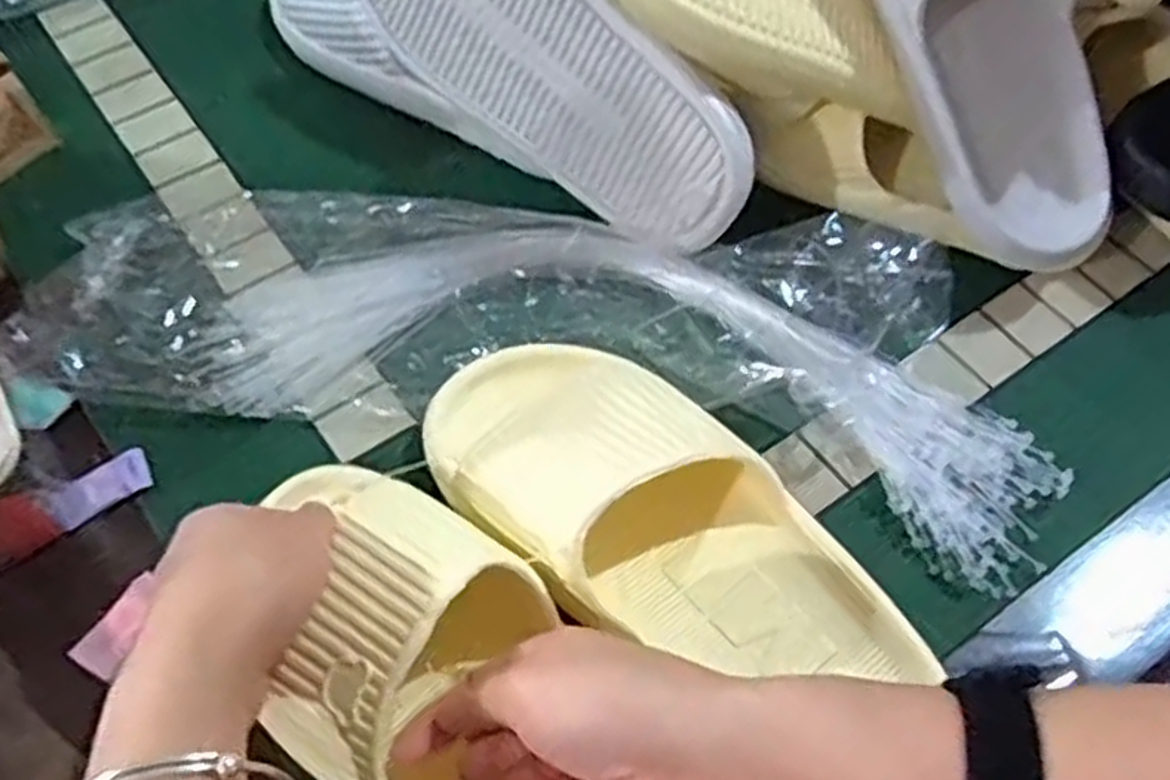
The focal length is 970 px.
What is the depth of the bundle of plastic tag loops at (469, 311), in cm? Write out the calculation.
Edges: (251, 289), (1070, 490)
Physical span ~ 40.0 cm
Span in the image = sqrt((1070 - 251)**2 + (490 - 289)**2) = 843 px
Distance from the camera = focal length * physical span / span in the image = 970 * 40.0 / 843 = 46.0 cm
